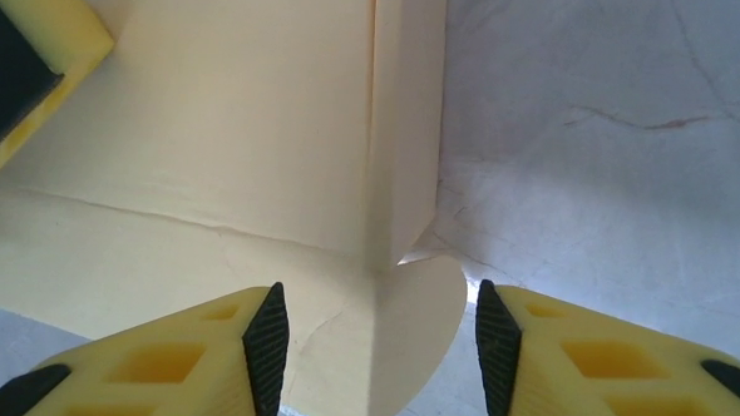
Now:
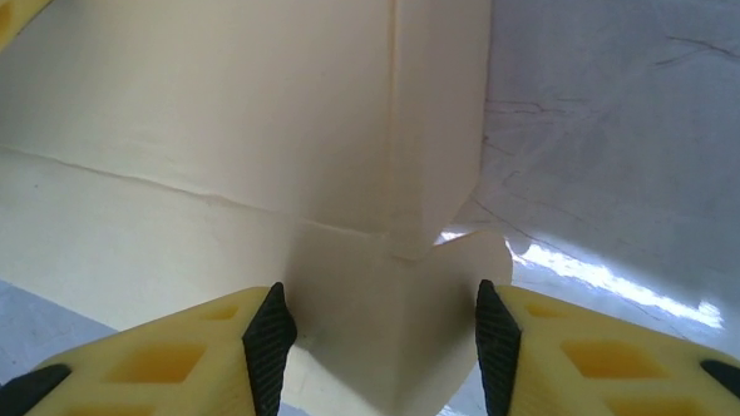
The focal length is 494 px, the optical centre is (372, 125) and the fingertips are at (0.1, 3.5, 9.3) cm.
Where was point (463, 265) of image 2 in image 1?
[427, 281]
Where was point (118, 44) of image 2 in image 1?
[141, 103]
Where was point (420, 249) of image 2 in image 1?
[391, 268]
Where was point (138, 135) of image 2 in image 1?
[159, 178]
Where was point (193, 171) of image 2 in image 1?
[207, 206]
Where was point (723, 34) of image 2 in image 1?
[608, 104]
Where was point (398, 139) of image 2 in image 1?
[371, 180]
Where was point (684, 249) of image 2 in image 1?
[592, 266]
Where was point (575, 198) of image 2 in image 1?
[509, 228]
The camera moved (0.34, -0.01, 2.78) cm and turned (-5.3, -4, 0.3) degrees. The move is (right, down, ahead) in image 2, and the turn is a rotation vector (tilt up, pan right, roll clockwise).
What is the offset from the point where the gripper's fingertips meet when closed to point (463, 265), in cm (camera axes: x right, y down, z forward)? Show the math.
In image 1: (427, 281)
Lens distortion: small
Corrected for the turn = (427, 281) rotated by (5.3, 4, -0.3) degrees = (461, 233)
Parallax in y = 233 - 265 = -32 px
Pixels from centre = 233 - 125 = 108 px
Depth = (focal length * move down - pixels from centre * move ahead) / parallax = (494 * (-0.01) - 108 * 2.78) / (-32) = (-4.94 - 300.24) / (-32) = -305.18 / (-32) = 9.5 cm
Right of the camera = (x - centre x) * depth / focal length = (463 - 372) * 9.5 / 494 = 1.8 cm
Down from the camera = (y - centre y) * depth / focal length = (265 - 125) * 9.5 / 494 = 2.7 cm
Offset = (right, down, depth) - fingertips = (1.8, 2.7, 9.5) - (0.1, 3.5, 9.3) = (1.7, -0.8, 0.2) cm
Would closing now pinch that exact spot? maybe
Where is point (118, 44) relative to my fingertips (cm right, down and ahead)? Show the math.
In image 1: (141, 103)
Lens distortion: small
Corrected for the turn = (141, 103) rotated by (5.3, 4, -0.3) degrees = (180, 59)
Parallax in x = 180 - 118 = 62 px
Pixels from centre = 180 - 372 = -192 px
Depth = (focal length * move right - pixels from centre * move ahead) / parallax = (494 * 0.34 - (-192) * 2.78) / 62 = (167.96 - (-533.76)) / 62 = 701.72 / 62 = 11.3 cm
Right of the camera = (x - centre x) * depth / focal length = (118 - 372) * 11.3 / 494 = -5.8 cm
Down from the camera = (y - centre y) * depth / focal length = (44 - 125) * 11.3 / 494 = -1.9 cm
Offset = (right, down, depth) - fingertips = (-5.8, -1.9, 11.3) - (0.1, 3.5, 9.3) = (-5.9, -5.4, 2.0) cm
Would closing now pinch that exact spot? no
